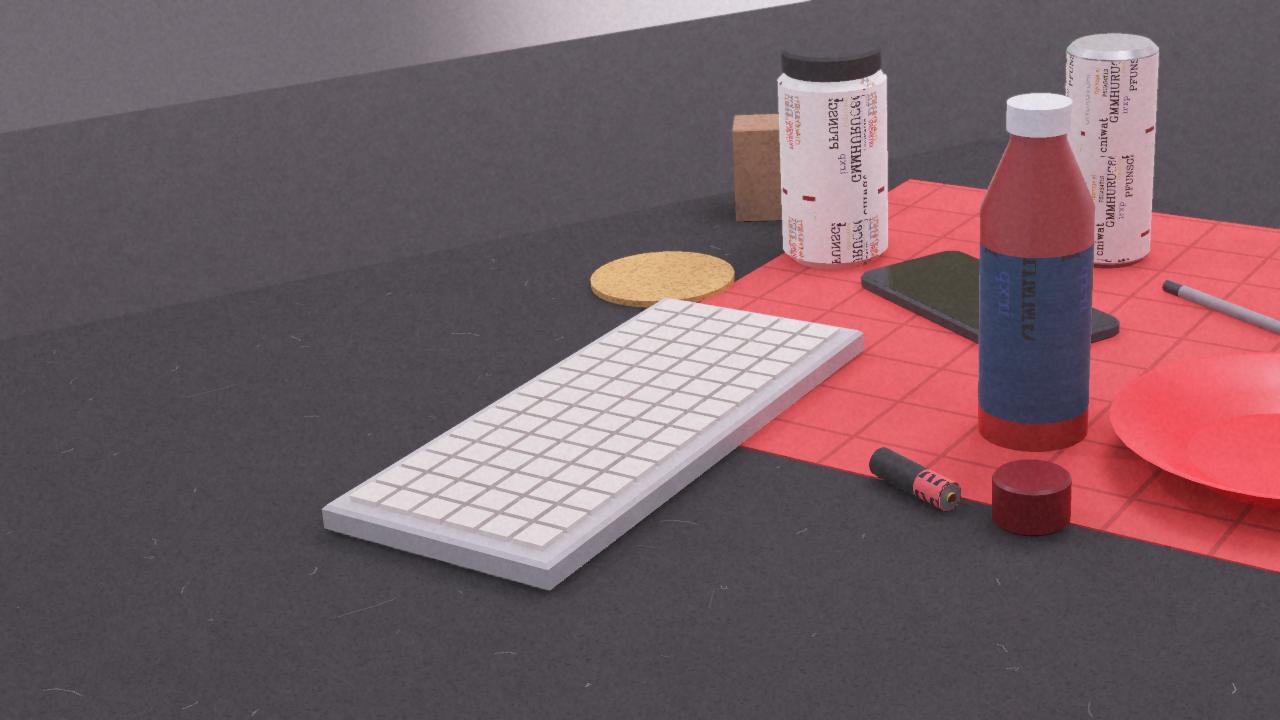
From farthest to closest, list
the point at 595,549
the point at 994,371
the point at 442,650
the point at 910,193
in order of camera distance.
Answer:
the point at 910,193 > the point at 994,371 > the point at 595,549 > the point at 442,650

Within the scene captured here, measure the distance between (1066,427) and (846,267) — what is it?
11.18 inches

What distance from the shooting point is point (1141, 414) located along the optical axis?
92.0 cm

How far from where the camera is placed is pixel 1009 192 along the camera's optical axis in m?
0.887

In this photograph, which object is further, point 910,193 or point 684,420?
point 910,193

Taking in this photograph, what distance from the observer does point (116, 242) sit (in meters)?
4.238

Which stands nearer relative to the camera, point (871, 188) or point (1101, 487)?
point (1101, 487)

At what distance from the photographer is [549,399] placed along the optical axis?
0.978 meters

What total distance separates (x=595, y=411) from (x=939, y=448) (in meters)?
0.173

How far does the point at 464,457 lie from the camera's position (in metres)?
0.918

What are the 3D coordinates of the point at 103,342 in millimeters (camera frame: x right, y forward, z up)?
(-323, 1141, 11)

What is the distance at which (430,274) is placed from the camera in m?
1.219

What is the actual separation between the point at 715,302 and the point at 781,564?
32.8 cm

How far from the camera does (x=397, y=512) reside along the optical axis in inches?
34.35

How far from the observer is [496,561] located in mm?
834

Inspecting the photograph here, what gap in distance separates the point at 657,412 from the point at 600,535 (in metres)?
0.119

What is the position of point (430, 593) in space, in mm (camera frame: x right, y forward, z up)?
(-92, 832, -102)

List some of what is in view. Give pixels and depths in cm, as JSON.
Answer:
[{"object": "battery", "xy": [915, 479], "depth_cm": 87.9}, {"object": "can", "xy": [1115, 138], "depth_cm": 111.8}]
